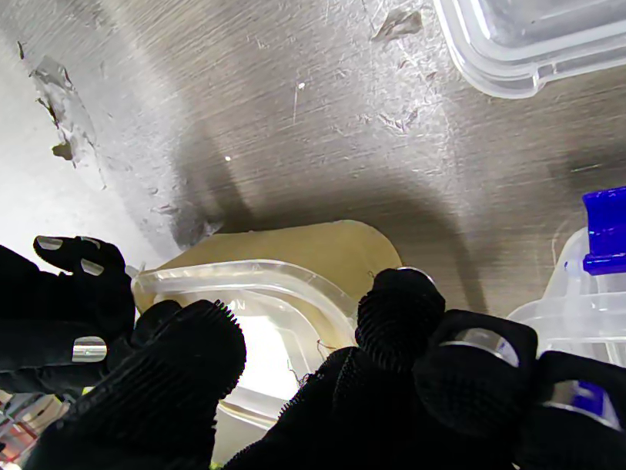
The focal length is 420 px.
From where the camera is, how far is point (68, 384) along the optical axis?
0.742 feet

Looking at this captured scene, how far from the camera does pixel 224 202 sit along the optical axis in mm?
253

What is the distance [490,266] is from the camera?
0.18m

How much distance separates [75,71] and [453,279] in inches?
9.68

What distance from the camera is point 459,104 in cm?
14.9

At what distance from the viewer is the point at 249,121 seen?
208 mm

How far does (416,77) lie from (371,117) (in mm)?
24

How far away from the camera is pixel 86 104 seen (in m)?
0.28

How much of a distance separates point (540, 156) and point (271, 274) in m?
0.10

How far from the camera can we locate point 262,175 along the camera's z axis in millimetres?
223

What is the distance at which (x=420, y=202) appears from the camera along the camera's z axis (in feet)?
0.59

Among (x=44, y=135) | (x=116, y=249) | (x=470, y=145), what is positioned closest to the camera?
(x=470, y=145)

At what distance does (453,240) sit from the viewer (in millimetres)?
179

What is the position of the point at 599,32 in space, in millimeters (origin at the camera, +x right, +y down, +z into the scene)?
(78, -55, 114)

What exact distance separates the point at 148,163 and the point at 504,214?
8.37 inches

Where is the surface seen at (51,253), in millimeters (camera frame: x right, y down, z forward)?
(-150, 11, 249)

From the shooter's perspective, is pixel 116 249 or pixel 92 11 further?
pixel 116 249

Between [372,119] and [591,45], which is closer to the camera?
[591,45]

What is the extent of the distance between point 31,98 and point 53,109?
23 millimetres

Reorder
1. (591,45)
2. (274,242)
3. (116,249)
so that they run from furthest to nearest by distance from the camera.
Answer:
1. (116,249)
2. (274,242)
3. (591,45)

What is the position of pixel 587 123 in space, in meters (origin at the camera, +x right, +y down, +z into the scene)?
(0.086, -0.035, 0.130)

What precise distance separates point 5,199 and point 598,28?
50.5cm
